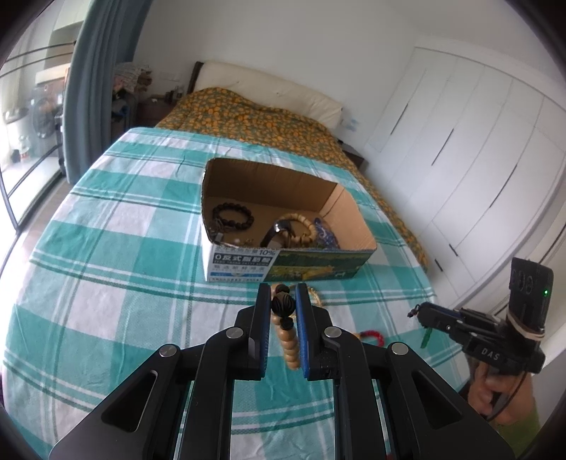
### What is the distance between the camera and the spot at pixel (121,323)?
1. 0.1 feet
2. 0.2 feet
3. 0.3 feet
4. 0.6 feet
4

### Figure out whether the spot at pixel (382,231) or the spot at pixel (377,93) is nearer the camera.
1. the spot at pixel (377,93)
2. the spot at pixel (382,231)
2

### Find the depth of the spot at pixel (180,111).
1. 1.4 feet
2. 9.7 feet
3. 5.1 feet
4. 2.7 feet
3

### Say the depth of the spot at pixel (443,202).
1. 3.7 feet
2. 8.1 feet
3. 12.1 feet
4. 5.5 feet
4

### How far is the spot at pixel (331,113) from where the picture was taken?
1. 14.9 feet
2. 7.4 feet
2

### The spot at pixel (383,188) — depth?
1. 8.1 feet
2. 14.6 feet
1

